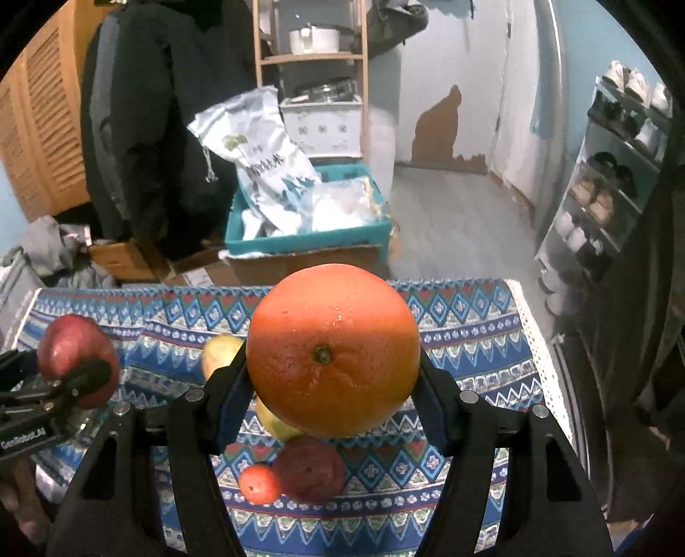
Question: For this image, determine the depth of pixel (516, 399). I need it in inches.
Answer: roughly 9.9in

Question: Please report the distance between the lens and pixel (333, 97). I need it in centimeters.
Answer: roughly 67.6cm

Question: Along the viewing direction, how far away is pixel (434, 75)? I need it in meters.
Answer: roughly 1.089m

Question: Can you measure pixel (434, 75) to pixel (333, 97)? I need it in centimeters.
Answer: roughly 92.3cm

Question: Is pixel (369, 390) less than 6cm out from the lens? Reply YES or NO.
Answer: NO

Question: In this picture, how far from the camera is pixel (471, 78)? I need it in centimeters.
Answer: roughly 105.9cm

